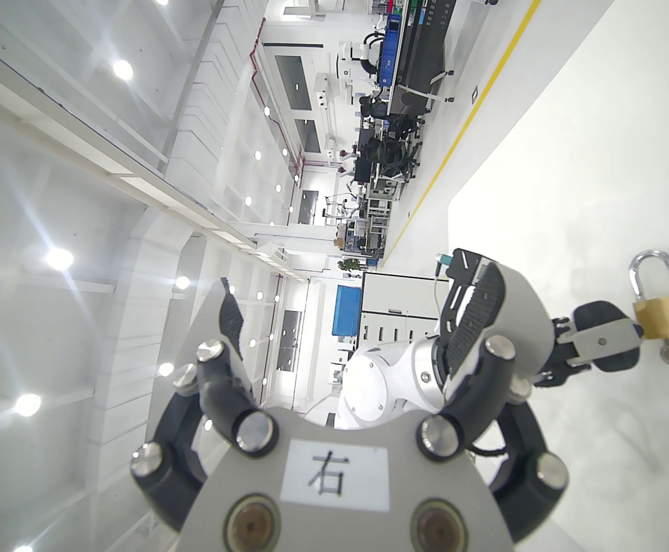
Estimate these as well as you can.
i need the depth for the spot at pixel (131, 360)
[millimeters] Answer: 3438 mm
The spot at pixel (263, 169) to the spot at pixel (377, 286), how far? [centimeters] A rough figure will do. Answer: 571 cm
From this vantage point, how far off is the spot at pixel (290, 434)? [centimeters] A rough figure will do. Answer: 7 cm
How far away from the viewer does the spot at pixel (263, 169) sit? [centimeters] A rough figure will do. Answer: 683 cm
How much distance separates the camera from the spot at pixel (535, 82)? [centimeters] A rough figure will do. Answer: 153 cm
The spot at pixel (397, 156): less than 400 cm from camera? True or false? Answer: False
